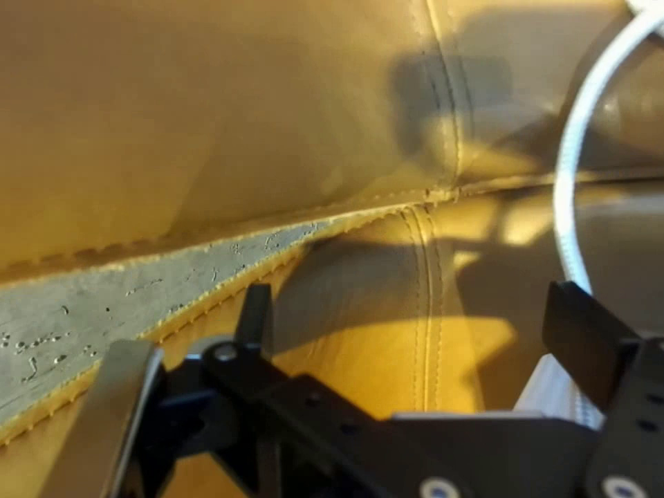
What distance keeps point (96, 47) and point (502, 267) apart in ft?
0.564

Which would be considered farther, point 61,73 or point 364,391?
point 364,391

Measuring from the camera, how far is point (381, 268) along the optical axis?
207 millimetres

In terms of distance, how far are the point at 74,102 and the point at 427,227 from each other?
0.149 m

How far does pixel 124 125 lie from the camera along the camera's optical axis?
104 mm

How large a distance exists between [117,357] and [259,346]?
0.031 m

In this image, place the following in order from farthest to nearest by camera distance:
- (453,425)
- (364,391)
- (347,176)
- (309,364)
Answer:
(364,391) > (309,364) > (347,176) > (453,425)

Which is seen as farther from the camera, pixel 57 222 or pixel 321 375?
pixel 321 375

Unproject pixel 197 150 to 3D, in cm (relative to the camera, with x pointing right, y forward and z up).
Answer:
(-3.1, 11.8, 2.3)

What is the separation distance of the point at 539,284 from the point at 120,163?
0.173 m

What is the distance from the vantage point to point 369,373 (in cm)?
21.7

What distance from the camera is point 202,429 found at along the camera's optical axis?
0.109m

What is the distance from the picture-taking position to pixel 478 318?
0.745 feet

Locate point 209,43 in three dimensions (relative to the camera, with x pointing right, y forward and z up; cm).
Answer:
(-2.9, 11.8, 4.8)

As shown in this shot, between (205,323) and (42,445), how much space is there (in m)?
0.054

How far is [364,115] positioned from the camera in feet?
0.525

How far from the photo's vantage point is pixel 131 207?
0.352 feet

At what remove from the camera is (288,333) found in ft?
0.592

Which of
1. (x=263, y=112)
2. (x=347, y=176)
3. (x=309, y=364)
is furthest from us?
(x=309, y=364)

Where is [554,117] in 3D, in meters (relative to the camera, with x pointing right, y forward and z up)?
(0.080, 0.186, 0.048)

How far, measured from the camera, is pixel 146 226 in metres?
0.110

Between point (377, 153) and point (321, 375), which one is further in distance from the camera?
point (321, 375)
